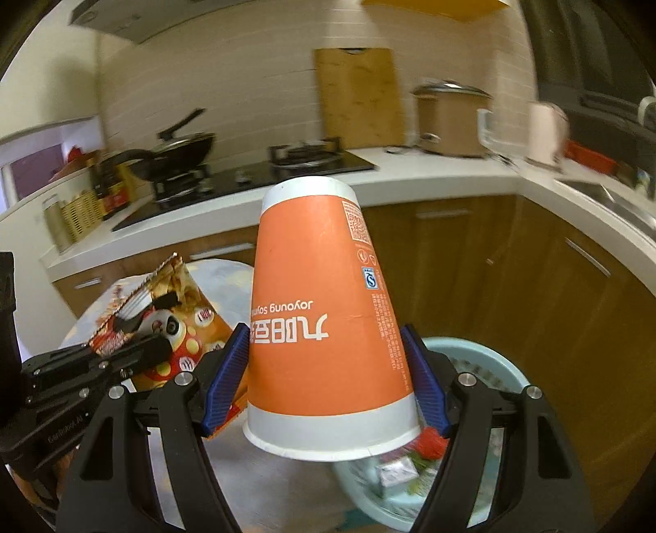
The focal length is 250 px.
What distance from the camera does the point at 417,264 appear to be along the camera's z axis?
1.968 feet

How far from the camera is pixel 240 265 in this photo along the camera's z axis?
1.544 feet

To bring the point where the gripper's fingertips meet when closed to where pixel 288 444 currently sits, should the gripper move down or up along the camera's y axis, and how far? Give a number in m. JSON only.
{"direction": "down", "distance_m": 0.026}

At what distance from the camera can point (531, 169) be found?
548mm

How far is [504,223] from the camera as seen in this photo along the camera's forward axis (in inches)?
22.03

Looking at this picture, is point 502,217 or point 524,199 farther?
point 502,217

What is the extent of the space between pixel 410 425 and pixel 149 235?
571 mm

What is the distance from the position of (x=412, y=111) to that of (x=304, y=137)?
465 millimetres

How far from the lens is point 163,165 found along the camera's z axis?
54.5 cm

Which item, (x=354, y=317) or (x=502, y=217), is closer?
(x=354, y=317)

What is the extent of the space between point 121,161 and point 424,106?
2.726 ft

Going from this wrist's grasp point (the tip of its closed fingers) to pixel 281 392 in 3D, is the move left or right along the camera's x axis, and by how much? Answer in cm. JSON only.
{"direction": "left", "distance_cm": 1.7}

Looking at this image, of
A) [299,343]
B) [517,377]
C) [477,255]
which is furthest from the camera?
[477,255]

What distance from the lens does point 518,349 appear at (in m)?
0.579

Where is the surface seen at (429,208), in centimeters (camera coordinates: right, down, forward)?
(22.7, -13.1, 51.9)

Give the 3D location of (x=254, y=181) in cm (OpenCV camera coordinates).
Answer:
(-17.3, -20.5, 56.3)

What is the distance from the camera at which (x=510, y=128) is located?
0.765 m

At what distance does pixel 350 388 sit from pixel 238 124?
1.041m

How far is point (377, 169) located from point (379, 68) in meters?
0.612

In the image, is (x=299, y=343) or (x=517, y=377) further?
(x=517, y=377)

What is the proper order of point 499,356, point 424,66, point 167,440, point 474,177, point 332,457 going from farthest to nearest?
point 424,66 → point 474,177 → point 499,356 → point 332,457 → point 167,440

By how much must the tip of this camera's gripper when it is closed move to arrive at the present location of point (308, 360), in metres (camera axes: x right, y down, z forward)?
(-0.008, -0.004, -0.044)

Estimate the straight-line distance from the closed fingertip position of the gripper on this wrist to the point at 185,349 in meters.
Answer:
0.092

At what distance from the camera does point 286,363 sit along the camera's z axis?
8.6cm

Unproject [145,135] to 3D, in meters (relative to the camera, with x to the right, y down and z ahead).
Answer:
(-0.791, -0.574, 0.774)

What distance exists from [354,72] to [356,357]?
3.412 feet

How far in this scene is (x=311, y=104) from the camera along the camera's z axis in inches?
33.15
